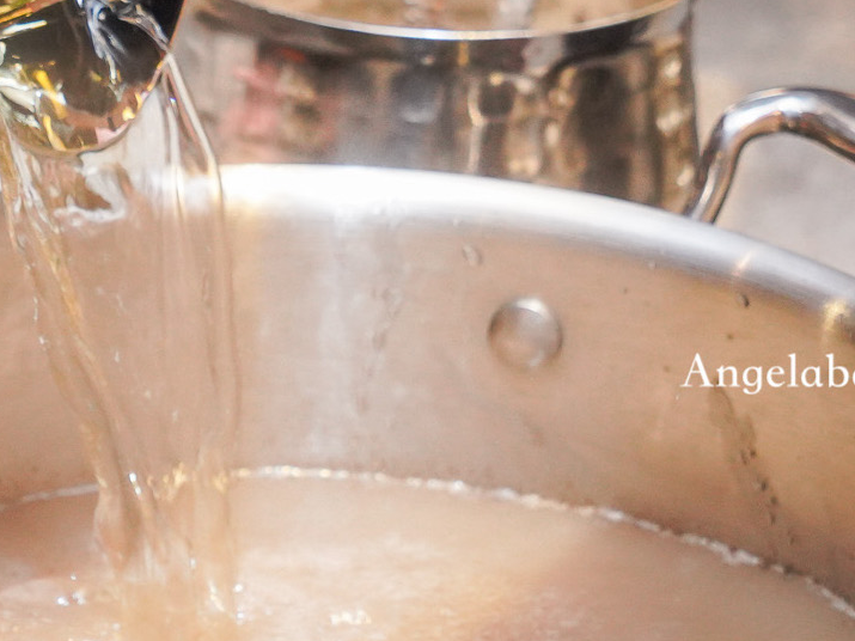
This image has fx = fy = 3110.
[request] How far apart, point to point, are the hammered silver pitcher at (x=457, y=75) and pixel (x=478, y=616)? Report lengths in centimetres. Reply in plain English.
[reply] A straight line from the hammered silver pitcher at (x=457, y=75) to pixel (x=478, y=616) would be 10.9 centimetres long.
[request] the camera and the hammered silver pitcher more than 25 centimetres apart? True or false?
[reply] True
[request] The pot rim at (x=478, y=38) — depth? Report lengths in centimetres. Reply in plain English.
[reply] Looking through the camera, the pot rim at (x=478, y=38) is about 62.6 centimetres away.
